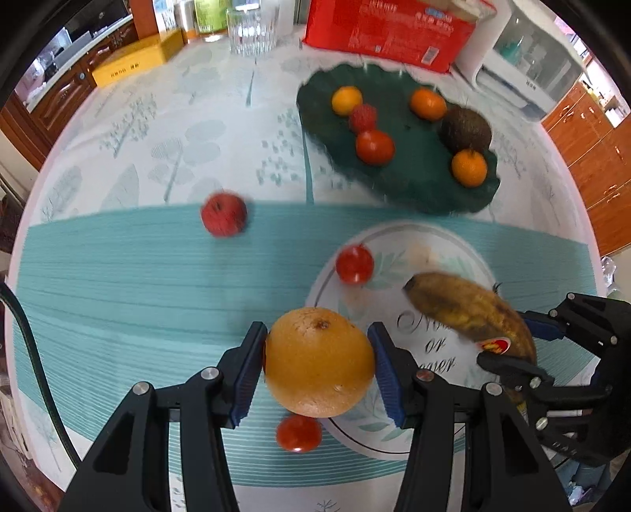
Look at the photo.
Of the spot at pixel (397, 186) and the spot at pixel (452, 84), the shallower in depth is the spot at pixel (397, 186).
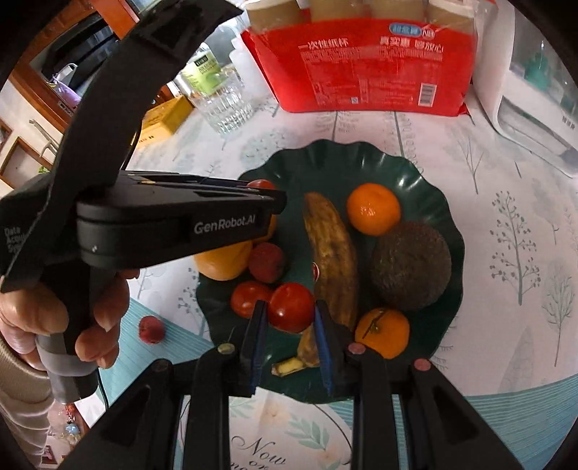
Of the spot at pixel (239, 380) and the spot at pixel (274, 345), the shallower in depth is the spot at pixel (239, 380).
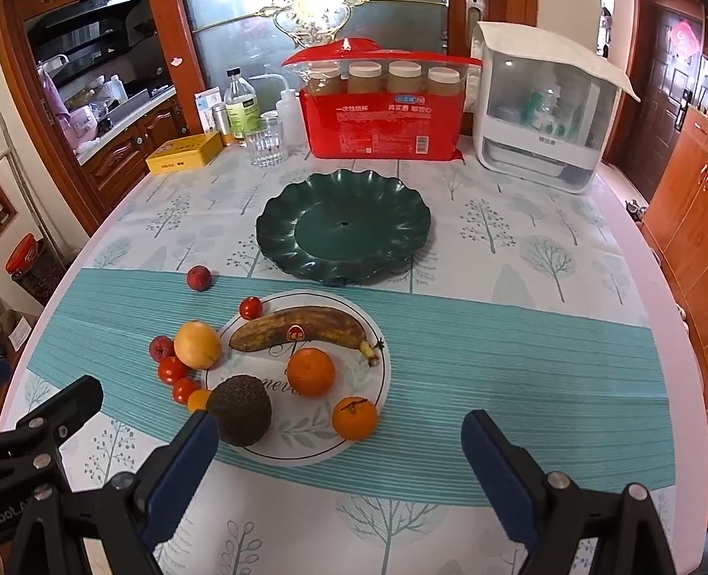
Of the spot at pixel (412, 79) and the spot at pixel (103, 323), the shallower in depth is the spot at pixel (103, 323).
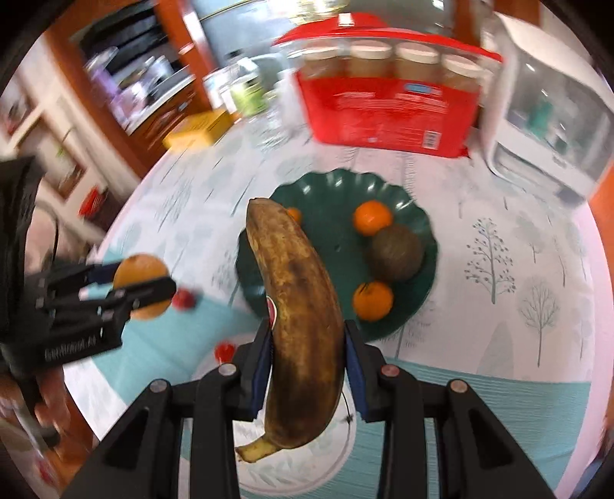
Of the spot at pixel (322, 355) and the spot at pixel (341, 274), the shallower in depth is the spot at pixel (322, 355).
